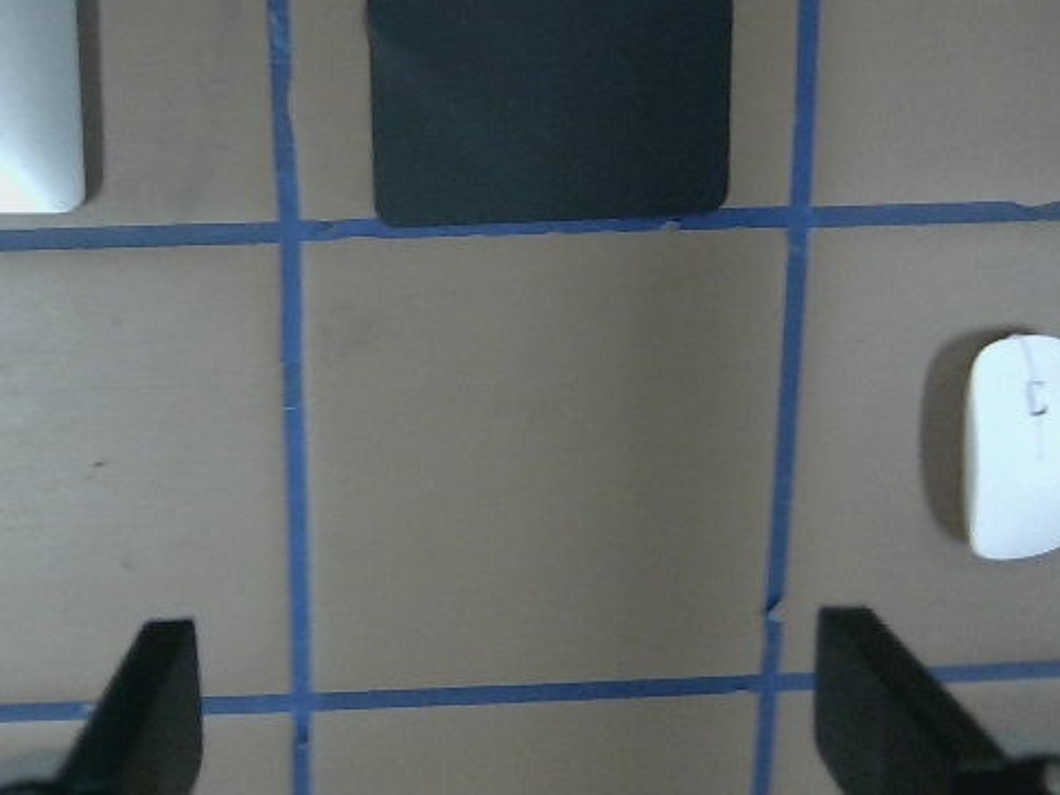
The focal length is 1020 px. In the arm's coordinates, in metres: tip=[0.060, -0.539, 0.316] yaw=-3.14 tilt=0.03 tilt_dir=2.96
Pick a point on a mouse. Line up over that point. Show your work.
Mouse: pixel (1030, 423)
Spot straight below the gripper: (429, 312)
Offset right in the picture ≈ 0.281 m
Offset up in the picture ≈ -0.058 m
Picture right, in the arm's axes = (cos(yaw), sin(yaw)) = (cos(-3.14), sin(-3.14)) = (-1.000, -0.002)
Picture up, in the arm's axes = (-sin(yaw), cos(yaw)) = (0.002, -1.000)
Move = offset right × picture right + offset up × picture up = 0.281 × (-1.000, -0.002) + (-0.058) × (0.002, -1.000) = (-0.281, 0.057) m
Goal = tip + move = (0.060, -0.539) + (-0.281, 0.057) = (-0.221, -0.482) m
Distance to move = √((-0.281)² + 0.057²) = 0.287 m
Lined up to begin with (within 0.02 m)? 0.287 ≥ 0.02, so no
